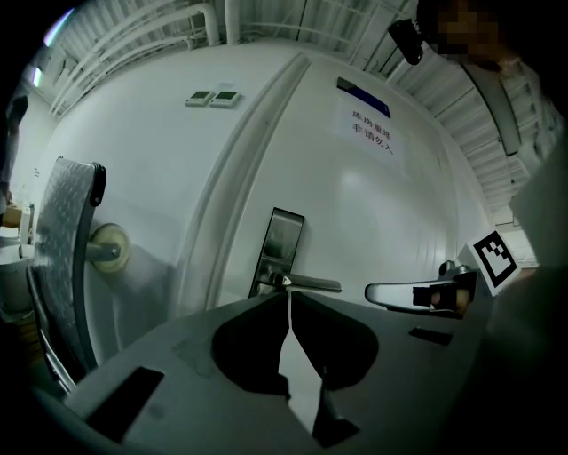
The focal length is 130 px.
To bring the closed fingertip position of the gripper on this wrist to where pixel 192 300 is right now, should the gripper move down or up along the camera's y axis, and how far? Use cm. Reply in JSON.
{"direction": "down", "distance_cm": 10.8}

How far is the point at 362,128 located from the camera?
0.359m

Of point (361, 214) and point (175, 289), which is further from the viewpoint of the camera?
point (361, 214)

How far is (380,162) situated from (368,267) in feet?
1.061

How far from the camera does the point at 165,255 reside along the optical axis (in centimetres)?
25.4

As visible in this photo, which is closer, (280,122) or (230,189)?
(230,189)

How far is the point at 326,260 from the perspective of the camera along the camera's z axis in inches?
11.12

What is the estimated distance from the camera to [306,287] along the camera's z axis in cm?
21.0

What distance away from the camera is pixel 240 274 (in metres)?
0.248

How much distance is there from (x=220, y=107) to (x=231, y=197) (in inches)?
13.41

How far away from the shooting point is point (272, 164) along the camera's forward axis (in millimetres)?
289

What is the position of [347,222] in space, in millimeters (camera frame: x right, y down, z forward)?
(145, -9, 302)

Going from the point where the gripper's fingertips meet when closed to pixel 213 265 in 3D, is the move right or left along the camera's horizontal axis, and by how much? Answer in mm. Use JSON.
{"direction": "left", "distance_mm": 159}

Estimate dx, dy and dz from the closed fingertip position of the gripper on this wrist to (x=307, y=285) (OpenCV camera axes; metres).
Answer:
(0.027, 0.045, 0.100)

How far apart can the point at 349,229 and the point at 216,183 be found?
1.066 feet

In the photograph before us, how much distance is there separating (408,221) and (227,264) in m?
0.530

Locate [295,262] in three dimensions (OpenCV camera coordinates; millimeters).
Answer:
(20, 75, 272)

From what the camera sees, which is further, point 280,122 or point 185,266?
point 280,122

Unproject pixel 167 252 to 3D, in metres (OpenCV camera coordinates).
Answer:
(-0.284, 0.064, 0.256)

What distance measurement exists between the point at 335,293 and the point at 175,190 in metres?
0.464

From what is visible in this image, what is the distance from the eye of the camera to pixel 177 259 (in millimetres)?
255

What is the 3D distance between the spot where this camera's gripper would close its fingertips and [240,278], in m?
0.175

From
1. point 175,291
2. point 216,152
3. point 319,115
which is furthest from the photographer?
point 319,115

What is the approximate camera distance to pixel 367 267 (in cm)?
29.9

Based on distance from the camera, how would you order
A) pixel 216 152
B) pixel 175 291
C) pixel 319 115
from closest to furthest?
pixel 175 291 < pixel 216 152 < pixel 319 115

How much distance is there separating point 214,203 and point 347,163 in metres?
0.348

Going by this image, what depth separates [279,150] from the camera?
29.7 cm
